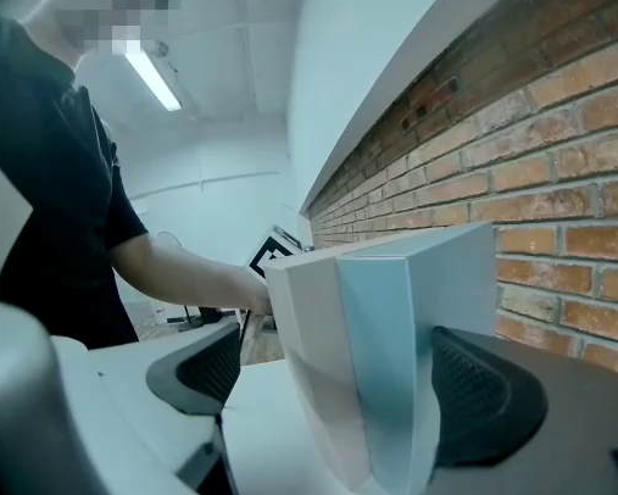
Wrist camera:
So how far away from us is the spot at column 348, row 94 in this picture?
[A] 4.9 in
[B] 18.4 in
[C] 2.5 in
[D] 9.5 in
B
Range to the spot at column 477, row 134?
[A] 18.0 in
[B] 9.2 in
B
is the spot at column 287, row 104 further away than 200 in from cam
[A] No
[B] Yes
A
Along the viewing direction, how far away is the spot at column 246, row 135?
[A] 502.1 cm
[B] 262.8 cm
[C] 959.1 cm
B
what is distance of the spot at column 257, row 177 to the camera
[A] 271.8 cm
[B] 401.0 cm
A
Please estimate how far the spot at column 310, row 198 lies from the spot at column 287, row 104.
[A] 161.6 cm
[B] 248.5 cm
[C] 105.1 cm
A
